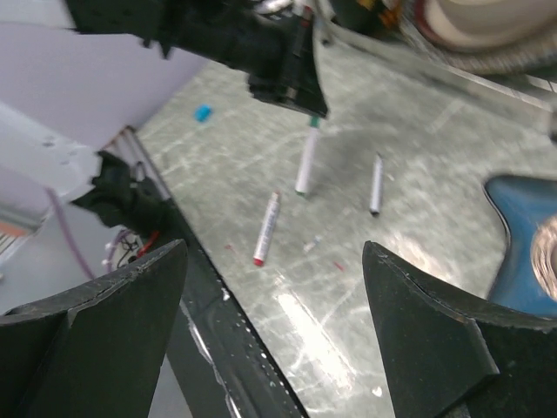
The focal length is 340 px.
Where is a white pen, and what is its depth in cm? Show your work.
Location: (264, 241)
Endpoints: (257, 265), (277, 191)
Span in pixels = sqrt((277 - 257)^2 + (265 - 191)^2) = 77 px
Physical span ≈ 11.0 cm
Distance = focal length * physical span / span in pixels = 340 * 11.0 / 77 = 48.6 cm
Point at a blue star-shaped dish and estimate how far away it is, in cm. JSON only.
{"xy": [525, 200], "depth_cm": 33.7}
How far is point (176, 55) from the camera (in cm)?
72.8
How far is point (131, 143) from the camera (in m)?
0.736
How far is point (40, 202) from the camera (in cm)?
75.7
